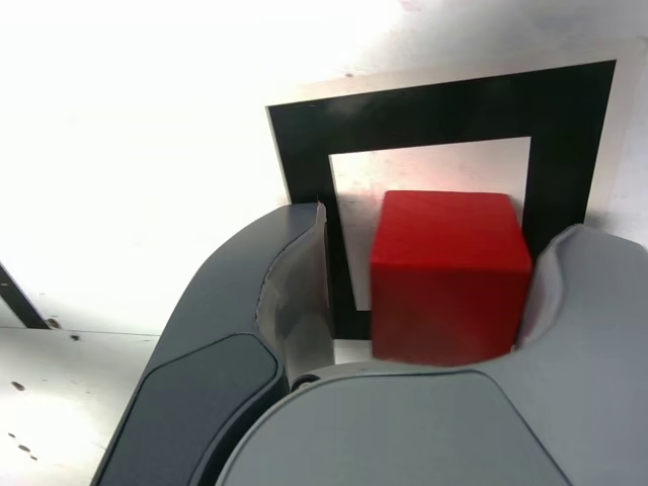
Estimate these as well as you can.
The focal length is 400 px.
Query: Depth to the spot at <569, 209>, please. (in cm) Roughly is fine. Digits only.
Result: 12
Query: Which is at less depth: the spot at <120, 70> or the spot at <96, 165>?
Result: spot at <120, 70>
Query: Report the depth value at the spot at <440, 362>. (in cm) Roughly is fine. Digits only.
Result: 12
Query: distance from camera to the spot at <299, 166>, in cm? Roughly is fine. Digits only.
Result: 14
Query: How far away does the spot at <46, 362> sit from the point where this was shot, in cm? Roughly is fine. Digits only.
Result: 26
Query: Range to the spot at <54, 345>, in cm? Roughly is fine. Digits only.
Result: 24
